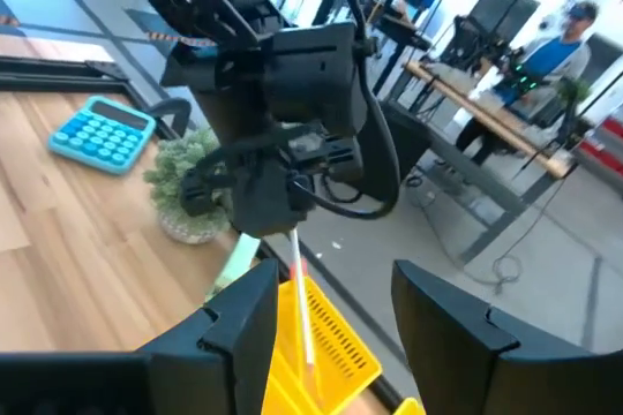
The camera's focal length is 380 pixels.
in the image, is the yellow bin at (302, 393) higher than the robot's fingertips No.
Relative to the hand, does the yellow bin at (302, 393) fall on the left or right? Left.
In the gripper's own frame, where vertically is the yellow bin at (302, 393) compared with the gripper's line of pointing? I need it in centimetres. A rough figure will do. 25 cm down.
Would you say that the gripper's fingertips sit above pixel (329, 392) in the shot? Yes.
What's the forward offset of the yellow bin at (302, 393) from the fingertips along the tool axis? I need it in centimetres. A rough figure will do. Approximately 19 cm.
